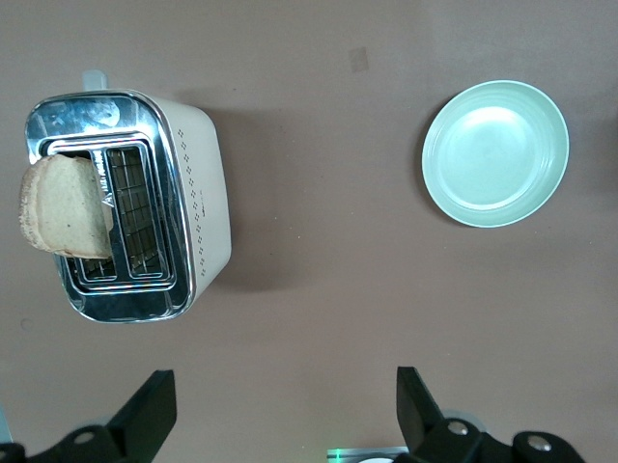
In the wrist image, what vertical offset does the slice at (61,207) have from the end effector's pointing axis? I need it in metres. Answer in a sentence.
The up/down move of the end effector in its own frame that lines it up with the slice at (61,207) is 0.072 m up.
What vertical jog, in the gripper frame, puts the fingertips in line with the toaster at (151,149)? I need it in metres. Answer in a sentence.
In the wrist view, the vertical jog that puts the tool tip in line with the toaster at (151,149) is 0.130 m up.
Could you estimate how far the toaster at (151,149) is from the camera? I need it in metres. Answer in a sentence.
Seen from the camera, the toaster at (151,149) lies at a depth of 0.371 m.
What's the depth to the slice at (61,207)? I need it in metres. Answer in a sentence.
From the lens, the slice at (61,207) is about 0.362 m away.
